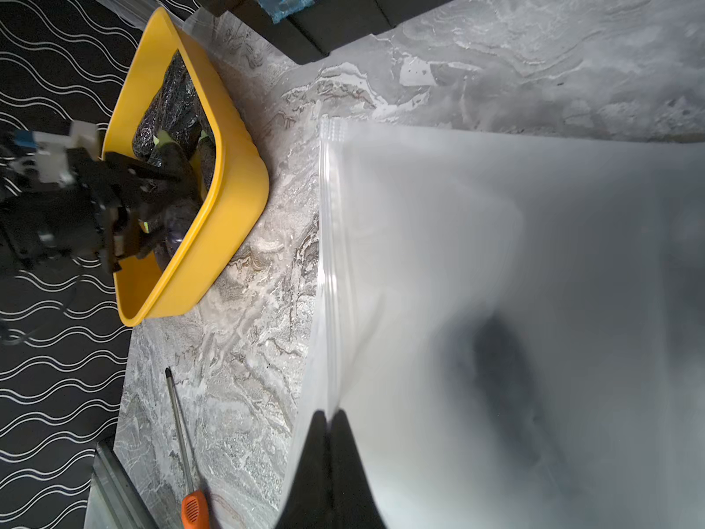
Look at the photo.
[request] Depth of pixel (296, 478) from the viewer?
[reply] Pixel (296, 478) sits about 6.8 cm away.
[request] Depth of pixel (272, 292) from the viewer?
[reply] Pixel (272, 292) sits about 28.3 cm away.
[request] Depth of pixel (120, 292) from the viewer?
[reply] Pixel (120, 292) sits about 33.5 cm away.
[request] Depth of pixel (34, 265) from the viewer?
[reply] Pixel (34, 265) sits about 23.0 cm away.
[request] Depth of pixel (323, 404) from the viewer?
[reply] Pixel (323, 404) sits about 23.6 cm away.
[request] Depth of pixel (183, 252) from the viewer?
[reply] Pixel (183, 252) sits about 25.7 cm away.
